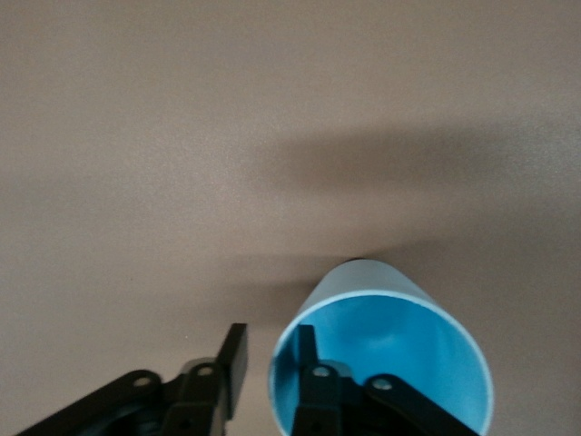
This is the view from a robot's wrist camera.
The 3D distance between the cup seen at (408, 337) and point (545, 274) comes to 0.084 m.
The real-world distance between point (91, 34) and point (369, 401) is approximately 0.231 m.
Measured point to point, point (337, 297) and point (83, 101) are 0.186 m apart.
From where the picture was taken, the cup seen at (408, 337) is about 0.190 m away.
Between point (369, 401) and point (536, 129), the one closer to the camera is point (369, 401).
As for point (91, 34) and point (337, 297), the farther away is point (91, 34).
